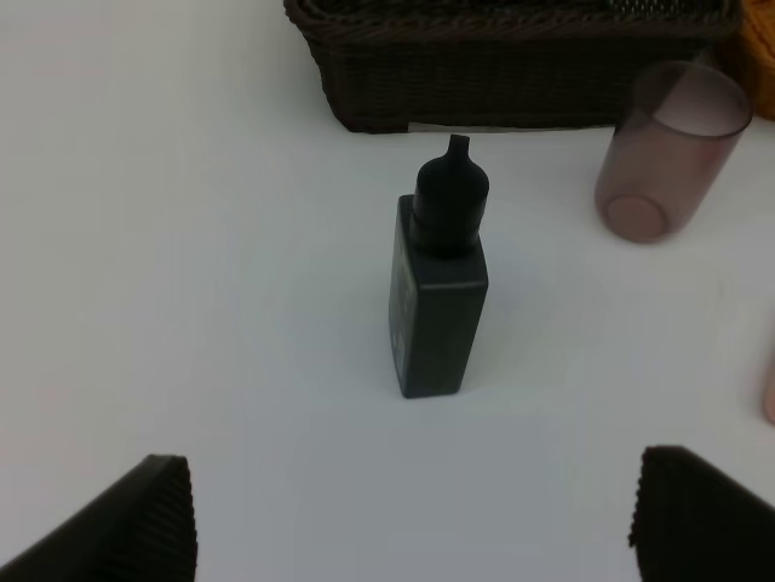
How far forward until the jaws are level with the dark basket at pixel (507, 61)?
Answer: I'd say 40.4 centimetres.
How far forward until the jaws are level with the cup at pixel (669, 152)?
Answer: I'd say 32.1 centimetres.
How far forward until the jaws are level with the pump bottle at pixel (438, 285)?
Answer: I'd say 20.2 centimetres.
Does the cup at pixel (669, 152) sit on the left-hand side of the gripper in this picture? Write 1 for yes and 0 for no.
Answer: 0
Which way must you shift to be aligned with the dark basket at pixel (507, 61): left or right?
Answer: Right.
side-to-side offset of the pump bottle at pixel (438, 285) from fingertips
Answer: Best guess: 1.8 centimetres to the right.
